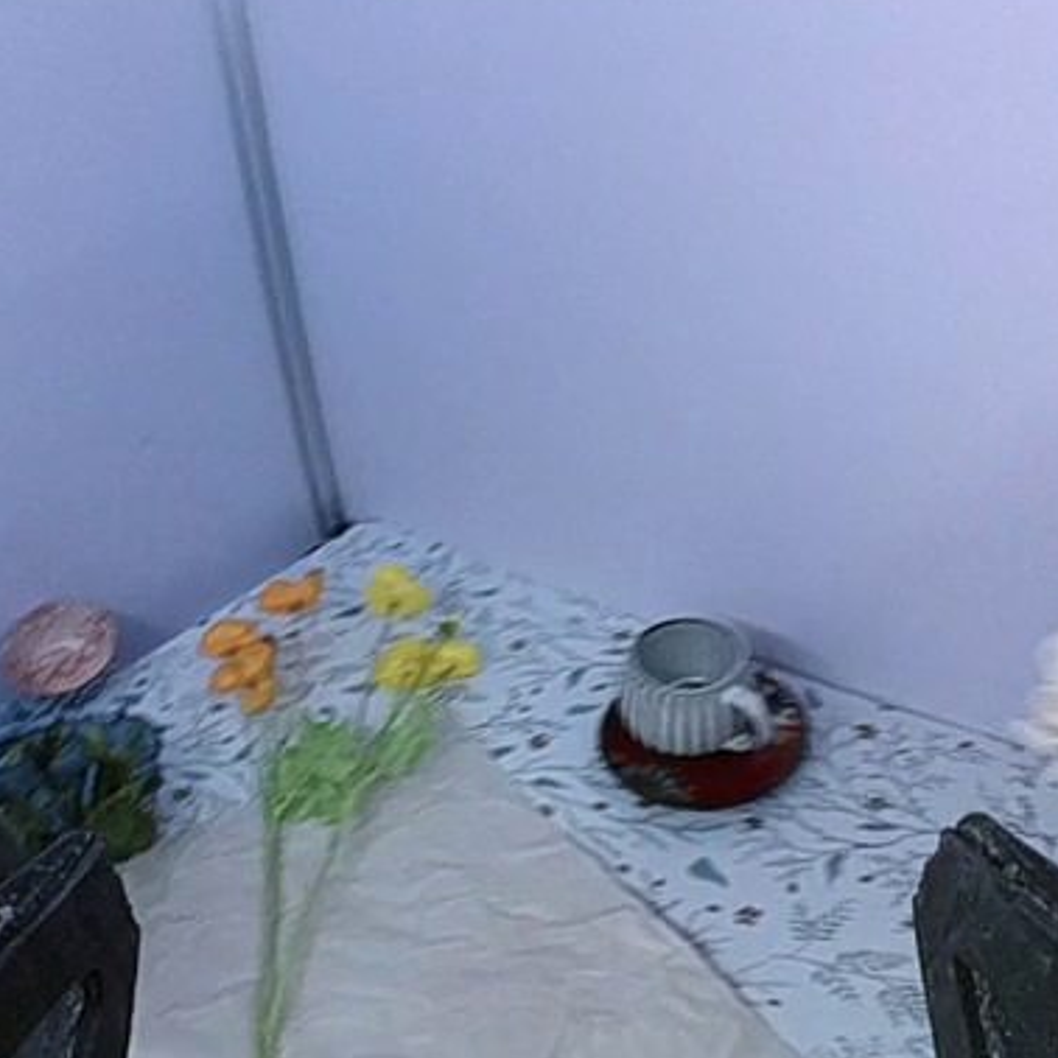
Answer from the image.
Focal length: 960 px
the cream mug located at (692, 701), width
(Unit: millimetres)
91 mm
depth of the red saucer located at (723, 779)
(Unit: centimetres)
63.3 cm
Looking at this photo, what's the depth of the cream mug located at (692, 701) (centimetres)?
62.9 cm
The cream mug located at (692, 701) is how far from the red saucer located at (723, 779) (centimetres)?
6.7 cm
